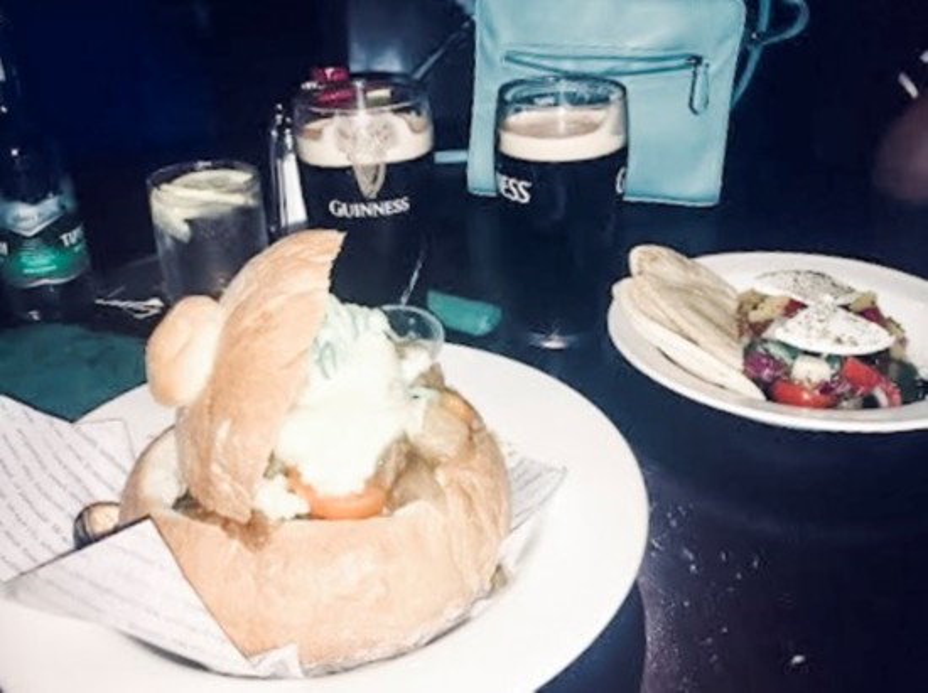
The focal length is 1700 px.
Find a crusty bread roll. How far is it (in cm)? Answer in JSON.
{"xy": [316, 558], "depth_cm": 70.8}
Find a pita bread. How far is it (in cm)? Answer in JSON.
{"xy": [684, 348], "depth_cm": 86.7}
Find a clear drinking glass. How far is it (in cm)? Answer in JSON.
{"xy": [561, 201], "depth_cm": 94.9}
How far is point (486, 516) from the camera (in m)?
0.742
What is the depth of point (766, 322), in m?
0.929
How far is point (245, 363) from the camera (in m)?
0.710
